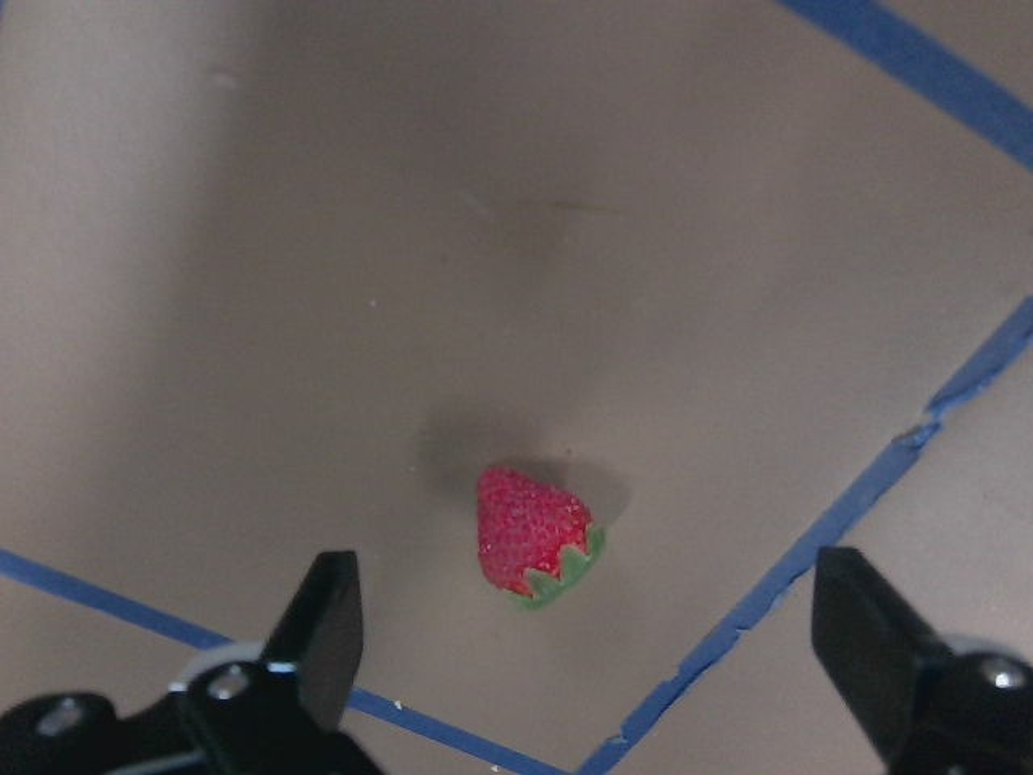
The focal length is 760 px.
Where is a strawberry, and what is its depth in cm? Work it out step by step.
Pixel: (539, 541)
Edge pixels: (478, 502), (583, 574)
Size in pixels = √((583 - 478)² + (574 - 502)²) = 127 px
True size ≈ 3.2 cm
Distance from the camera = focal length × true size / size in pixels = 760 × 3.2 / 127 = 19.1 cm
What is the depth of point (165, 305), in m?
0.183
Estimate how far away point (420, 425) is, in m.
0.196
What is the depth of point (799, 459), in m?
0.197
